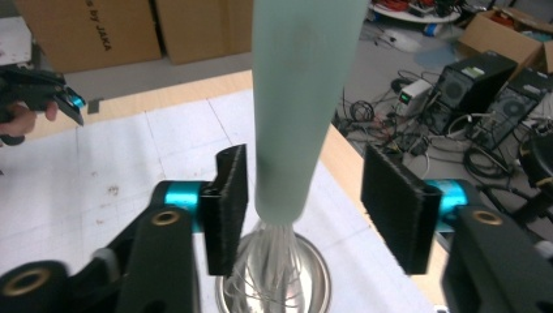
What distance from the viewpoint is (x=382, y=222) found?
0.092m

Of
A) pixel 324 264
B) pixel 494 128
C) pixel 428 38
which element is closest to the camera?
pixel 324 264

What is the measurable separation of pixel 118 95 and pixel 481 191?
1936mm

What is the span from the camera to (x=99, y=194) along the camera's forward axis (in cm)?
43.4

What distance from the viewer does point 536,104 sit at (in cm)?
126.0

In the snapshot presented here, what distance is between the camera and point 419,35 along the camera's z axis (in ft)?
8.001

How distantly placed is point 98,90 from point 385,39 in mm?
2165

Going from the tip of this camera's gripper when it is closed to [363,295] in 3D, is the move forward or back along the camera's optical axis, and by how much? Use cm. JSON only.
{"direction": "forward", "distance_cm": 24.5}

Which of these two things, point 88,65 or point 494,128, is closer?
point 494,128

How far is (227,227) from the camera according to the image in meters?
0.078

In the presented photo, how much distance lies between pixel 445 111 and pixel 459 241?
5.411 feet

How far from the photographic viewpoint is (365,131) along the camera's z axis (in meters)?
1.555

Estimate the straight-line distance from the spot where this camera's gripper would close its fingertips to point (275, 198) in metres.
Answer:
0.026

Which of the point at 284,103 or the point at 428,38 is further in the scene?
the point at 428,38

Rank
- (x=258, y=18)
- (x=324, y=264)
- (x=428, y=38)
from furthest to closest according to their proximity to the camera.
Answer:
(x=428, y=38) → (x=324, y=264) → (x=258, y=18)

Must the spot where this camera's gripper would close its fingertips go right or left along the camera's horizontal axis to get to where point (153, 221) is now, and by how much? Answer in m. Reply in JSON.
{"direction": "left", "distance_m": 0.038}

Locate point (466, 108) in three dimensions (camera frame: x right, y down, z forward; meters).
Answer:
(0.966, -0.245, 1.426)

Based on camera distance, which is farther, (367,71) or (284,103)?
(367,71)

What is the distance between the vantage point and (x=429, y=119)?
1.560 meters

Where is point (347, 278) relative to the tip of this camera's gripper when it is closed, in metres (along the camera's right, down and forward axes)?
(0.085, 0.151, 0.258)

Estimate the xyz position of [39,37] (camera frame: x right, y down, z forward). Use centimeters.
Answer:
(-132.9, -67.5, 158.2)

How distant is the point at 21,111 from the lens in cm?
37.1

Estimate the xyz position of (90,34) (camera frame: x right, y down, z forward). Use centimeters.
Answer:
(-110.7, -73.2, 167.6)

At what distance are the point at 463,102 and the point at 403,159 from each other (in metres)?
0.399

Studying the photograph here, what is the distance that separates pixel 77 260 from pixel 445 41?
2.903 metres

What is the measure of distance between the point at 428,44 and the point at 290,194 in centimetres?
272.5

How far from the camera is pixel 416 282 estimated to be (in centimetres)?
37.3
